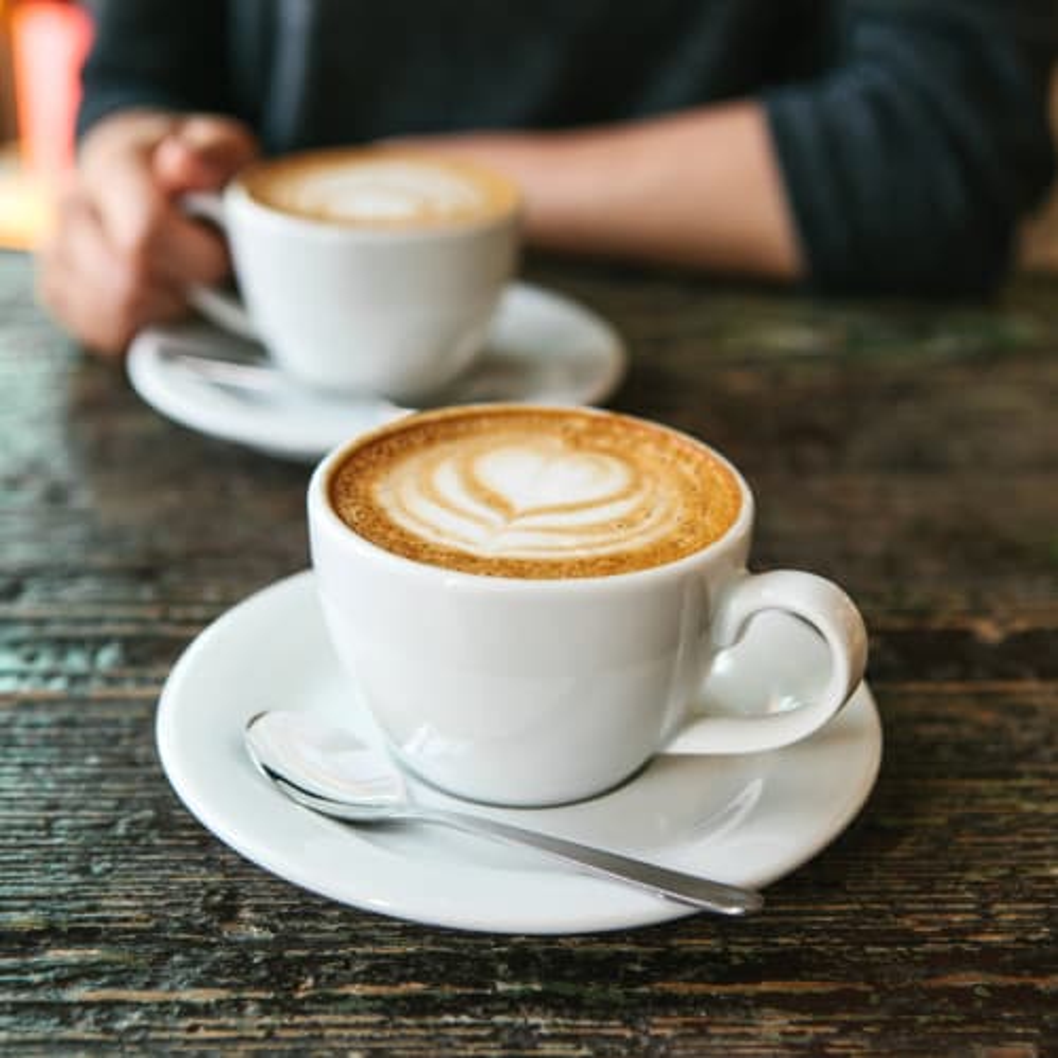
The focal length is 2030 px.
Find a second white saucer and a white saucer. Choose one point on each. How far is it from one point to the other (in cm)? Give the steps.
Second white saucer: at (318, 424), depth ≈ 62.9 cm
White saucer: at (487, 872), depth ≈ 40.1 cm
Offset across the image ≈ 11.5 cm
Depth offset = 62.9 - 40.1 = 22.8 cm
Total distance = sqrt(offset across the image^2 + depth offset^2) = sqrt(11.5^2 + 22.8^2) = 25.5 cm
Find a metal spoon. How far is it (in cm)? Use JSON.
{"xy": [386, 800], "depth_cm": 42.8}
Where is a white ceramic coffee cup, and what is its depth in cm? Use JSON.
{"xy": [563, 659], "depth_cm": 41.3}
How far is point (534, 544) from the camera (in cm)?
43.0
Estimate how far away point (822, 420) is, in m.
0.675
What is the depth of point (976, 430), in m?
0.669
